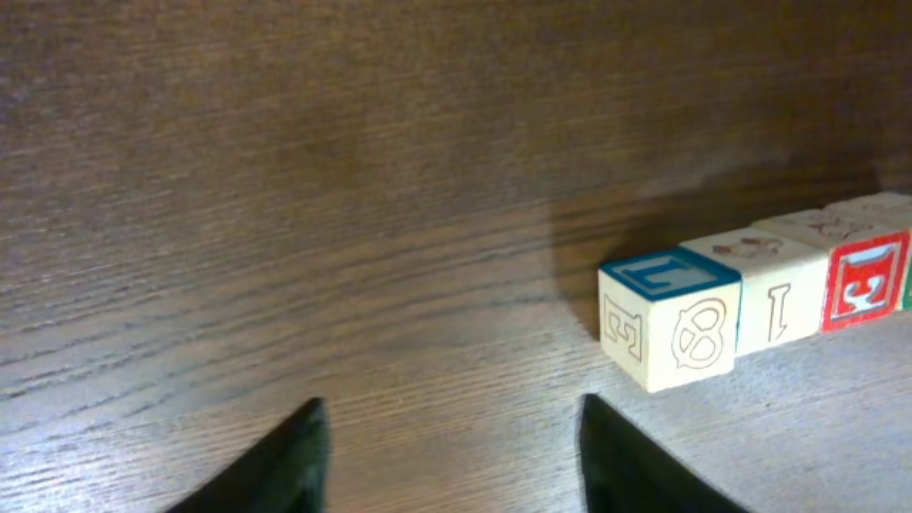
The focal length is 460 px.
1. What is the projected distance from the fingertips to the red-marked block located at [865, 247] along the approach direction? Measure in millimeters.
57 mm more.
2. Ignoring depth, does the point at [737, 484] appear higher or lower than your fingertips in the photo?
The point at [737, 484] is lower in the photo.
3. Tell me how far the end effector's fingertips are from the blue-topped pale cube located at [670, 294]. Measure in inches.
2.9 in, roughly.
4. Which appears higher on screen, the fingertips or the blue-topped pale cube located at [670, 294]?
The blue-topped pale cube located at [670, 294] is higher in the photo.
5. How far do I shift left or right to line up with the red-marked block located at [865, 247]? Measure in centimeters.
My estimate is 12.5 cm right.
